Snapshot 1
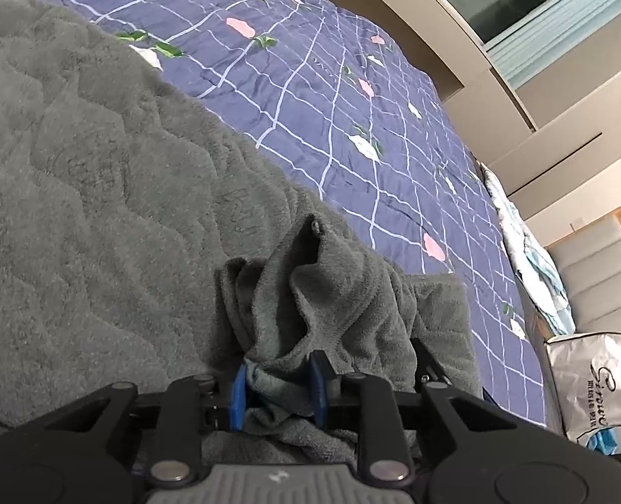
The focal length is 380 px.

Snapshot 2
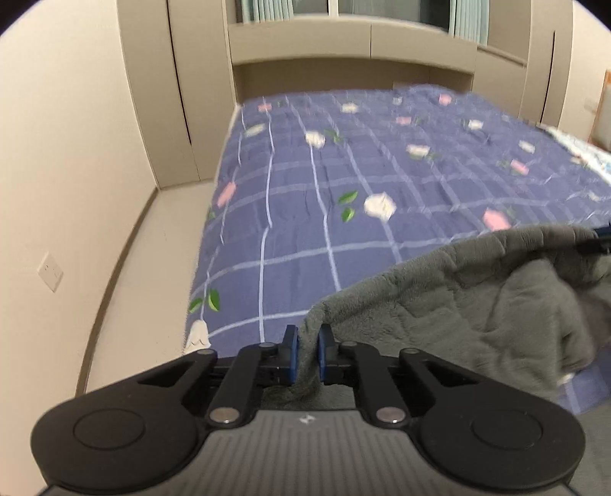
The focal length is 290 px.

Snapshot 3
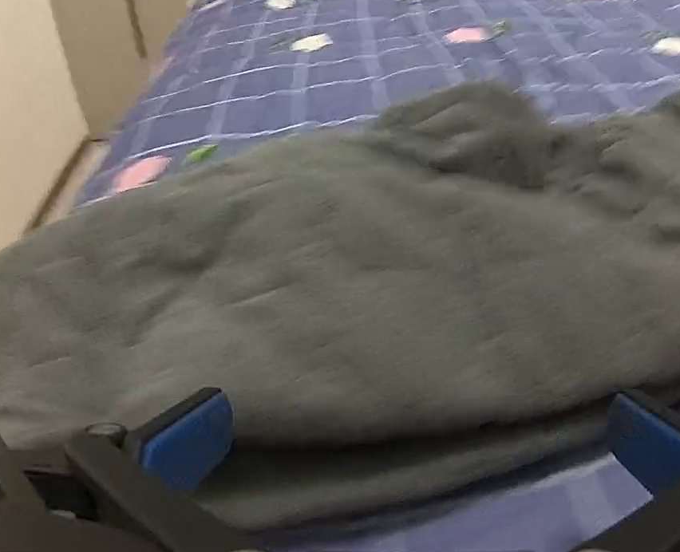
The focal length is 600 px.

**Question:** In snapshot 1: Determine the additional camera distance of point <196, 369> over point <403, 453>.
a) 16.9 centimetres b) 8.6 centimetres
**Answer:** b) 8.6 centimetres

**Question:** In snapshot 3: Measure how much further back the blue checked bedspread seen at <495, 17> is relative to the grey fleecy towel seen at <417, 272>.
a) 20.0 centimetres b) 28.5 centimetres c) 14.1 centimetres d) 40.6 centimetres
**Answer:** d) 40.6 centimetres

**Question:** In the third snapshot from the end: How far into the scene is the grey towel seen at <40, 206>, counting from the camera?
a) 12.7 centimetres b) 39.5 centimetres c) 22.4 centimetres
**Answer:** a) 12.7 centimetres

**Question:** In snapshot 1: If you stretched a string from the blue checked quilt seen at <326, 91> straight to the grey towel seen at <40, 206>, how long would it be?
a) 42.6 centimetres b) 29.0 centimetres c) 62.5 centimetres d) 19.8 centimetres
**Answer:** a) 42.6 centimetres

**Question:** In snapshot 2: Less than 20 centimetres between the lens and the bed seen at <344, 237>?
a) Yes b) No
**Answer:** b) No

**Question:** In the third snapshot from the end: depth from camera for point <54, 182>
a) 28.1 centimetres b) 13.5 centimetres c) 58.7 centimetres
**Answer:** b) 13.5 centimetres

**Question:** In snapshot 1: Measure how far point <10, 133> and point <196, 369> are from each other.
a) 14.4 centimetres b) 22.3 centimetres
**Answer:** a) 14.4 centimetres

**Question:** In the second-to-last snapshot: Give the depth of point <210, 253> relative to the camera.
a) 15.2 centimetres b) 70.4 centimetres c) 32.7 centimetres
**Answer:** c) 32.7 centimetres

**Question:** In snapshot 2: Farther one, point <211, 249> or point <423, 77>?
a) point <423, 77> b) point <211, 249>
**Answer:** a) point <423, 77>

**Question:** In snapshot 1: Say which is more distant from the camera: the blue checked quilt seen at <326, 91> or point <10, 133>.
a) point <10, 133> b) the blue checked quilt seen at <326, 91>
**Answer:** b) the blue checked quilt seen at <326, 91>

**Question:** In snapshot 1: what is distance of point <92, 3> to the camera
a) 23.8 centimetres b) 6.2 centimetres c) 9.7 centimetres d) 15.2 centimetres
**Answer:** a) 23.8 centimetres

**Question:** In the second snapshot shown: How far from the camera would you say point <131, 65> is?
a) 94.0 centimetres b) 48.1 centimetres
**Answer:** a) 94.0 centimetres

